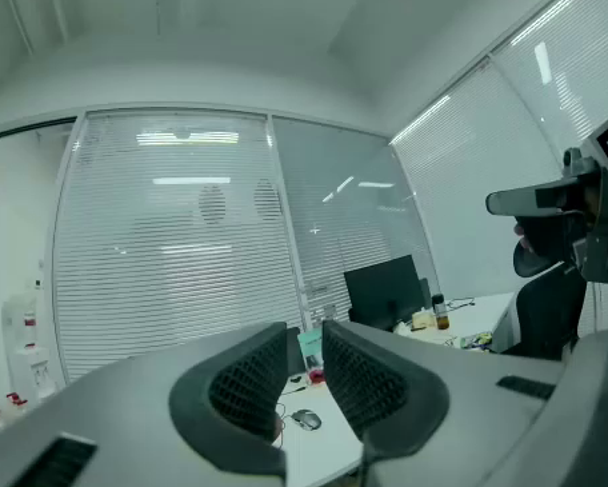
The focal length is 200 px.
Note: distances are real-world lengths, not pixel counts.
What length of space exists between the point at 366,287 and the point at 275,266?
54.2 centimetres

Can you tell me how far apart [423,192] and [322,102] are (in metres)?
1.29

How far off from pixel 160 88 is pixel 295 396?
6.651 feet

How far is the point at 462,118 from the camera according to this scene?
49.14 inches

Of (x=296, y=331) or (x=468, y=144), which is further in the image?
(x=468, y=144)

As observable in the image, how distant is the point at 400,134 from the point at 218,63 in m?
1.85

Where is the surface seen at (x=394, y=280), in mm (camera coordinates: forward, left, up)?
(1262, -592, -253)

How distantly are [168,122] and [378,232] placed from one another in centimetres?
169.1

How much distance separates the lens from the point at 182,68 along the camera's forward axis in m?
1.09

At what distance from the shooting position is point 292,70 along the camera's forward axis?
1.55 metres

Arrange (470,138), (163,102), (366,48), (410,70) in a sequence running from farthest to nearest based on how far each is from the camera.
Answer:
(366,48) → (410,70) → (470,138) → (163,102)

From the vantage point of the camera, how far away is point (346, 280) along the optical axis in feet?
3.61

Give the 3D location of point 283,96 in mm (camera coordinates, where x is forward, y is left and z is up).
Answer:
(1415, 175, 1213)

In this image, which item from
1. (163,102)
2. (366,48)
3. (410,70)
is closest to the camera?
(163,102)

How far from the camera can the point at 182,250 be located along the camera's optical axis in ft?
3.14

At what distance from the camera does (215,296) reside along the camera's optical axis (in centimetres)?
98.2

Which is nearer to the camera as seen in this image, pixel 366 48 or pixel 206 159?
pixel 206 159

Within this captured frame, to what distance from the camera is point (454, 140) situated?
1.36 metres

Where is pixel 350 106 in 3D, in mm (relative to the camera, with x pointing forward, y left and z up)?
(1749, -471, 1394)

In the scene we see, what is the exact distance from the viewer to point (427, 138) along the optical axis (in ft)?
5.11

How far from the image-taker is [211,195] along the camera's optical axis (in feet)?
3.51

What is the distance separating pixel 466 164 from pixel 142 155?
235.9 centimetres

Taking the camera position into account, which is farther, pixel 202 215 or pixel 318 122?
pixel 318 122
